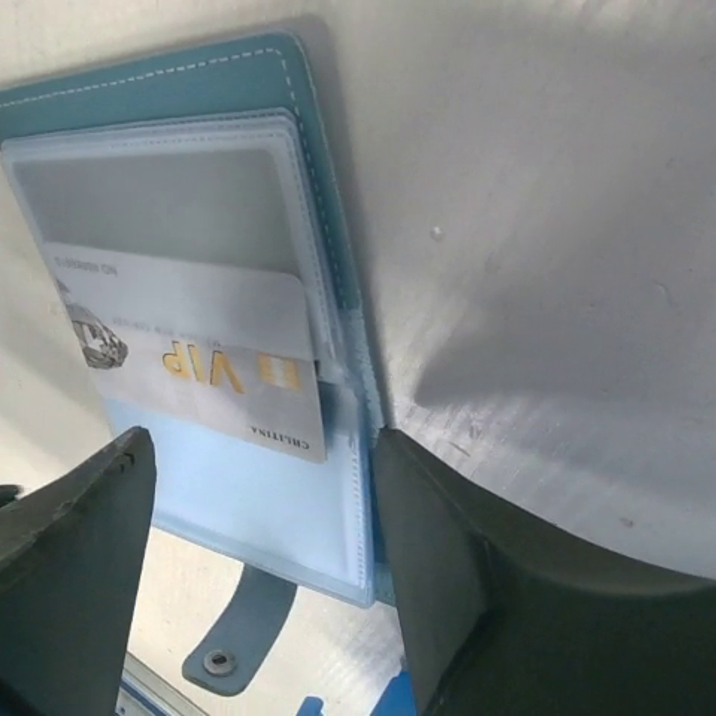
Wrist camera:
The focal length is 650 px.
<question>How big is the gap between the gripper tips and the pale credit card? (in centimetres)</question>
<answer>3.7 centimetres, roughly.</answer>
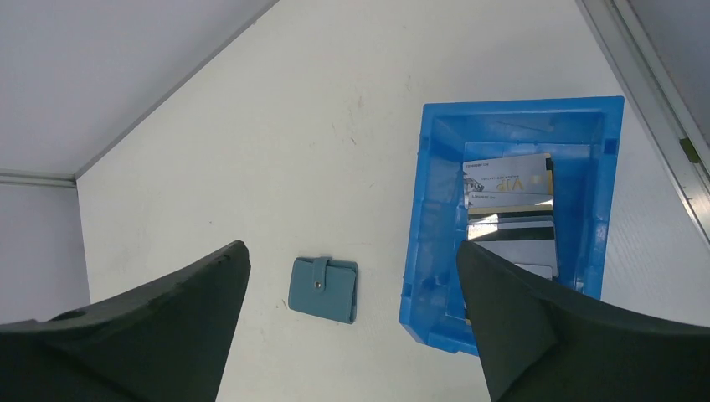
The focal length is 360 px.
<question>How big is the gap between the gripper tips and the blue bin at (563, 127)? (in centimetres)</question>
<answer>26.9 centimetres, roughly.</answer>
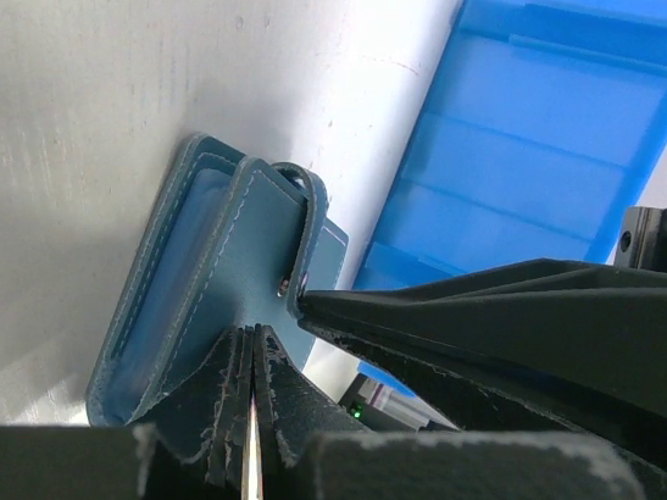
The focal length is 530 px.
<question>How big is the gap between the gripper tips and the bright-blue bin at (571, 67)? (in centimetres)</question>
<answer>22.2 centimetres, roughly.</answer>
